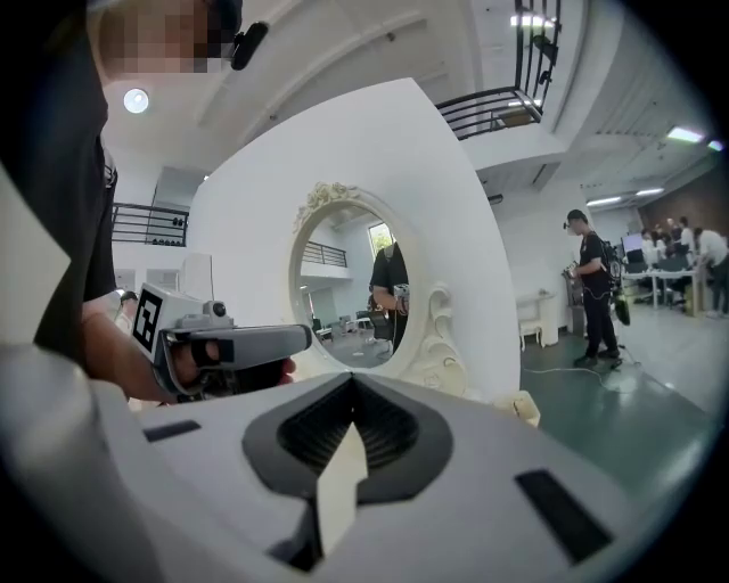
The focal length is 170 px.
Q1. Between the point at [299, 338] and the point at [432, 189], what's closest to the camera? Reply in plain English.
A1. Between the point at [299, 338] and the point at [432, 189], the lens is nearest to the point at [299, 338].

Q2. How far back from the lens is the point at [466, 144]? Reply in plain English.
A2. Measured from the camera, the point at [466, 144] is 1623 millimeters away.

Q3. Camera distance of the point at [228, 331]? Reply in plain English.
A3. The point at [228, 331] lies at roughly 117 millimeters from the camera.

